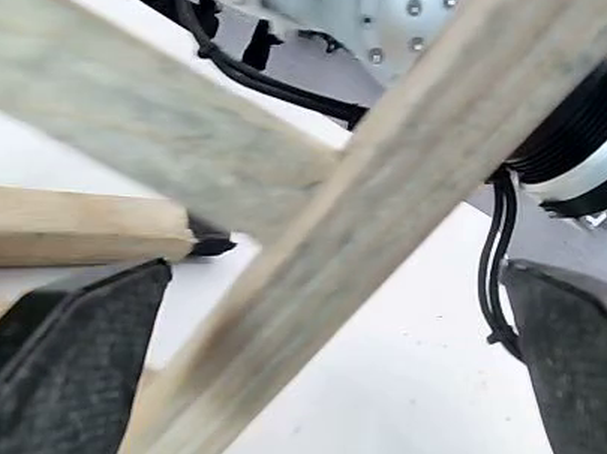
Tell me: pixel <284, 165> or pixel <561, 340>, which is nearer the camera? Pixel <561, 340>.
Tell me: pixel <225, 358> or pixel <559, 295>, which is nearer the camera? Pixel <559, 295>.
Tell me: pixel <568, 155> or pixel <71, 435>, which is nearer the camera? Pixel <71, 435>.
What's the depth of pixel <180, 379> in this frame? 11.2 centimetres or so.
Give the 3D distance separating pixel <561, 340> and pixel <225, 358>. roughly 7.2 centimetres
